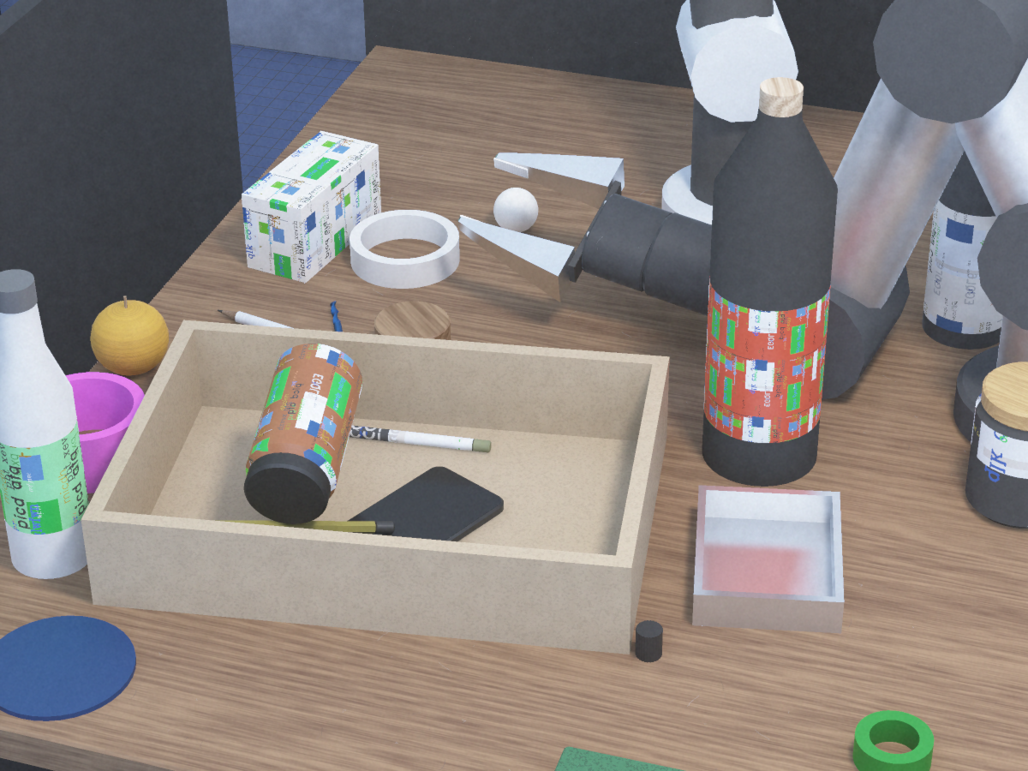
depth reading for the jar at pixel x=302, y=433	1.61 meters
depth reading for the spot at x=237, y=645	1.58 meters
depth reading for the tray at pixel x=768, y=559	1.65 meters
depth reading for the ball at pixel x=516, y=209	2.02 meters
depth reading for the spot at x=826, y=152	2.17 meters
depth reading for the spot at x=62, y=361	2.21 meters
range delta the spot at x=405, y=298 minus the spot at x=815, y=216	0.35 meters
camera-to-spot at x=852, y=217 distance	1.74 meters
